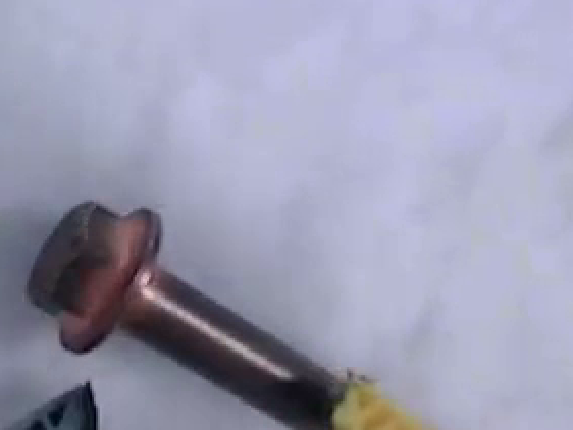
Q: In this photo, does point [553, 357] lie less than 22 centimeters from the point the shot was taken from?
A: yep
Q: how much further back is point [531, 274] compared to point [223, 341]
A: 2.5 centimeters
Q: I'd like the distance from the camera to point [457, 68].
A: 13.2 centimeters
